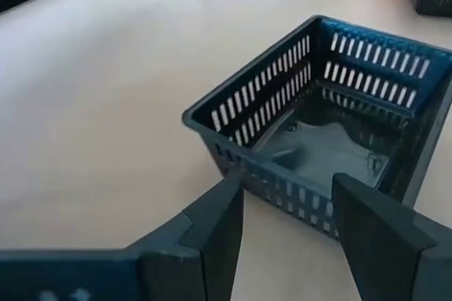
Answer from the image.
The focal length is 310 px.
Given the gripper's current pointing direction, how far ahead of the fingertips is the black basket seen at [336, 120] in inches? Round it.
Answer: approx. 5in
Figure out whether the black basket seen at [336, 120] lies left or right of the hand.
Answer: right
